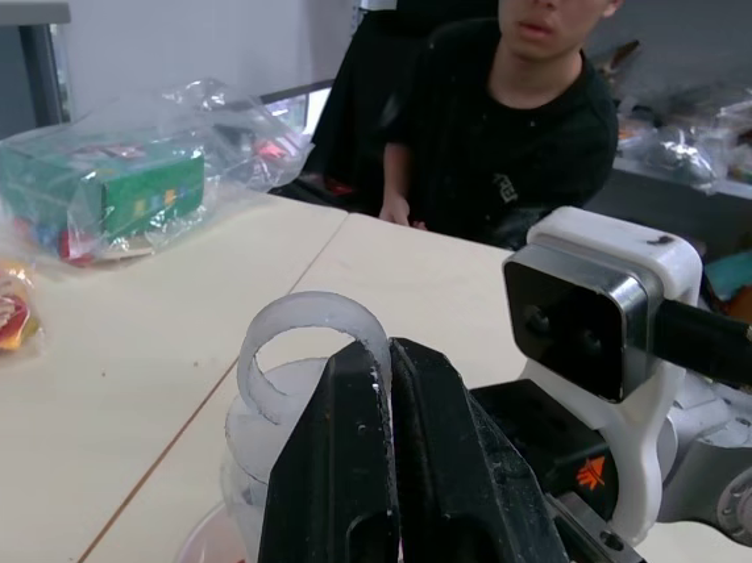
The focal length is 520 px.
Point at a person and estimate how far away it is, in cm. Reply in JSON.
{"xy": [514, 105], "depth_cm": 85.9}
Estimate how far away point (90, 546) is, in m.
0.269
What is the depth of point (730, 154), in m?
1.292
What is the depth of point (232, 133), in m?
0.612
